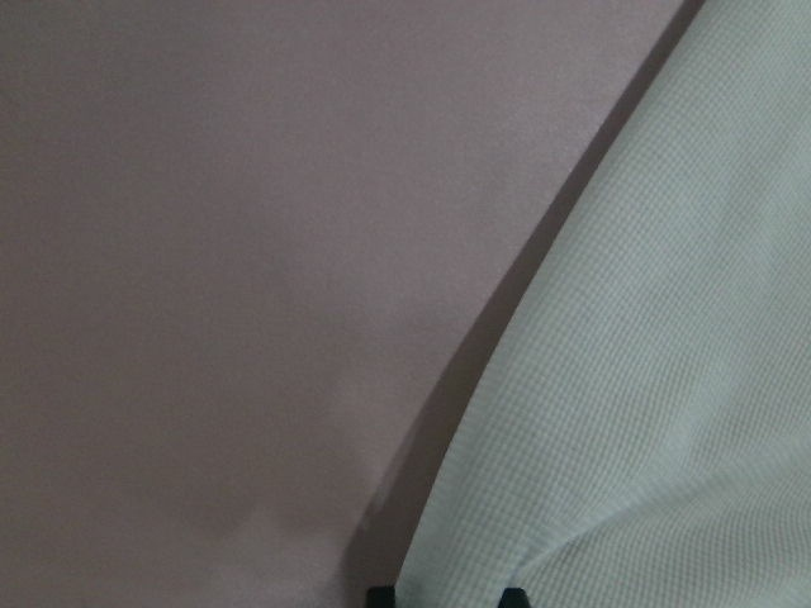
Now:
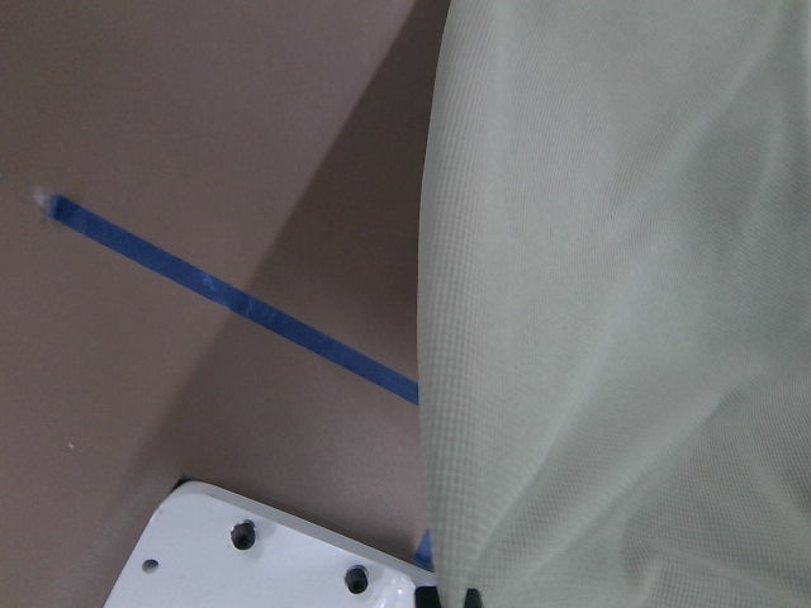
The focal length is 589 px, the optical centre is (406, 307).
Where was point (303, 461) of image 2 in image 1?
out of view
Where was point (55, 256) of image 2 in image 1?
out of view
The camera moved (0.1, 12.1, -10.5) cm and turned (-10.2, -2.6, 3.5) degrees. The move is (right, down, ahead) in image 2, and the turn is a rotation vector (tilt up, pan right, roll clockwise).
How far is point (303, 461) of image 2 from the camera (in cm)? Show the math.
Match in image 1: out of view, so can't triangulate
Depth by eye ~ 24.7 cm
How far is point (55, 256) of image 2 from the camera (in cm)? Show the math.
Match in image 1: out of view, so can't triangulate
Depth by eye ~ 22.1 cm
